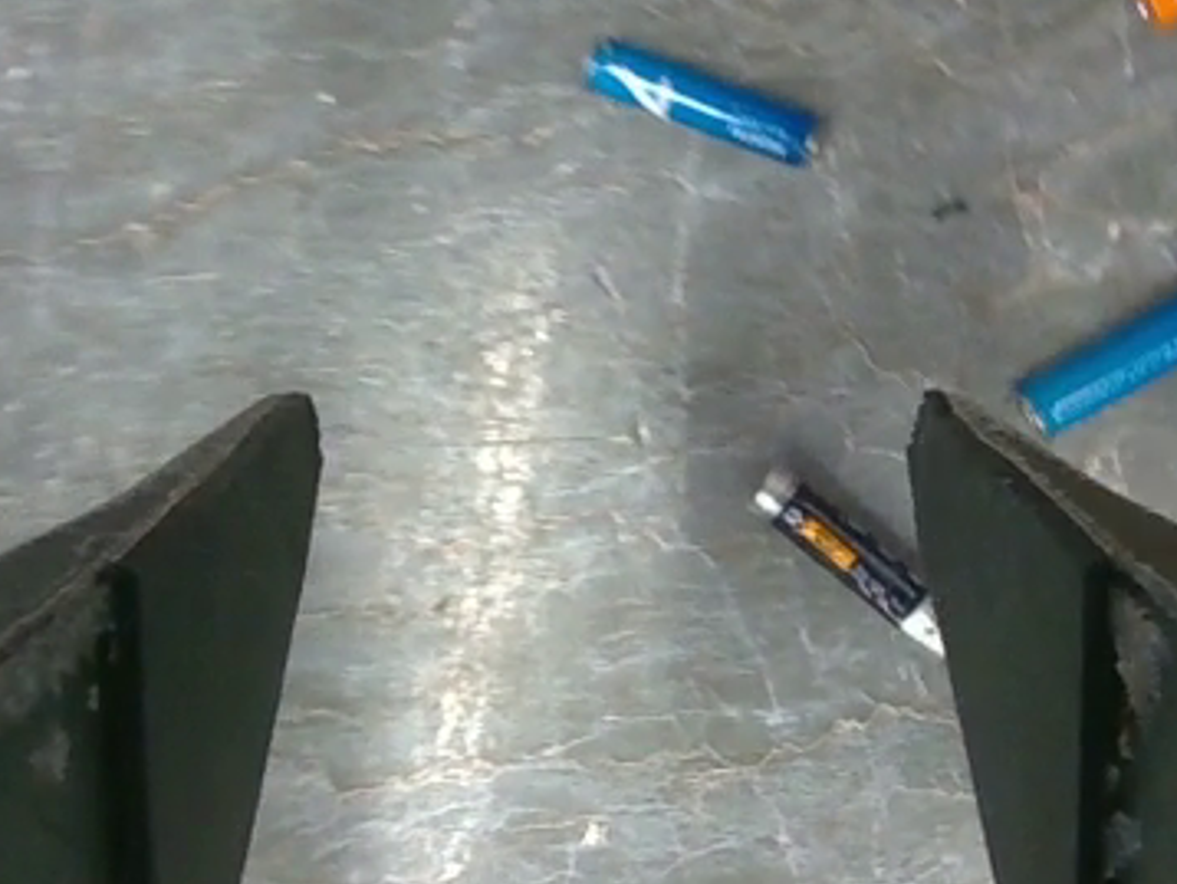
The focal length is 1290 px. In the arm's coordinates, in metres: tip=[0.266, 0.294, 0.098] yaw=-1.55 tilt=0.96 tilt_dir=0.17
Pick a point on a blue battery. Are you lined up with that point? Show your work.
Blue battery: pixel (639, 77)
Where the gripper would land if lowered vertically: (715, 403)
Error right in the picture ≈ -0.012 m
Error up in the picture ≈ 0.059 m
Picture right, in the arm's axes = (cos(yaw), sin(yaw)) = (cos(-1.55), sin(-1.55)) = (0.021, -1.000)
Picture up, in the arm's axes = (-sin(yaw), cos(yaw)) = (1.000, 0.021)
Move = error right × picture right + error up × picture up = -0.012 × (0.021, -1.000) + 0.059 × (1.000, 0.021) = (0.059, 0.013) m
Target = tip + move = (0.266, 0.294) + (0.059, 0.013) = (0.325, 0.307) m
Length of the move = √(0.059² + 0.013²) = 0.060 m
Lined up (within 0.02 m)? 0.060 ≥ 0.02, so no
